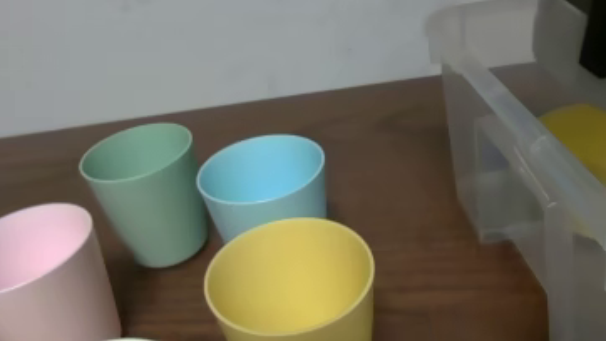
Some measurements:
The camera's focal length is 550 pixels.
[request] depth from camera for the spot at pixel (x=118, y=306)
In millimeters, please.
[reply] 365 mm.
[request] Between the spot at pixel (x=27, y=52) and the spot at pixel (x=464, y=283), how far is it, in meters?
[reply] The distance is about 0.506 m.
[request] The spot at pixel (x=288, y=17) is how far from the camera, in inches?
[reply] Close to 22.0 in.
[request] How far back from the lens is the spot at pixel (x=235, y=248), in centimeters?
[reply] The camera is 26.8 cm from the spot at pixel (x=235, y=248).
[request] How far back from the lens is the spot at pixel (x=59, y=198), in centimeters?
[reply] That's 49.8 cm.
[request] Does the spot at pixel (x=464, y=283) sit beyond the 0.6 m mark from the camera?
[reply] No.
